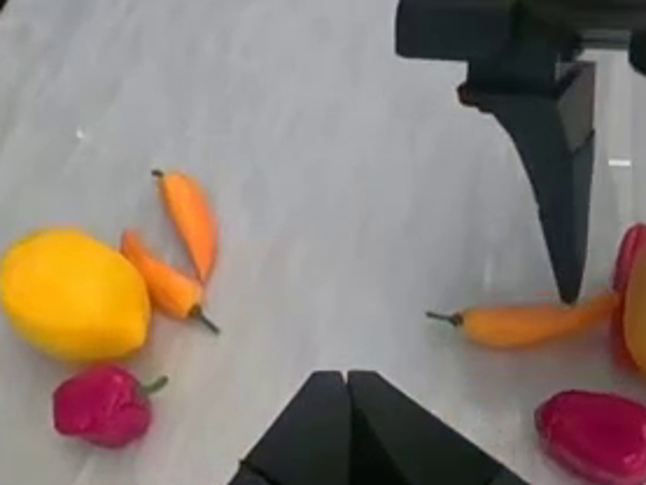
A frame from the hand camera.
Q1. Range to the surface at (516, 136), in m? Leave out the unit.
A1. 0.221

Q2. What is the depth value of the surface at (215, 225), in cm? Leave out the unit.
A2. 33.5

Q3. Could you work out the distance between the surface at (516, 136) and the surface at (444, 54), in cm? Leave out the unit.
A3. 3.2

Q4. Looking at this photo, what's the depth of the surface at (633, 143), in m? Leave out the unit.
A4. 0.329

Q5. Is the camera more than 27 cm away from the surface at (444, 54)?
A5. no

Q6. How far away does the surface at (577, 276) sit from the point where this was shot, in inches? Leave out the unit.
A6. 9.7

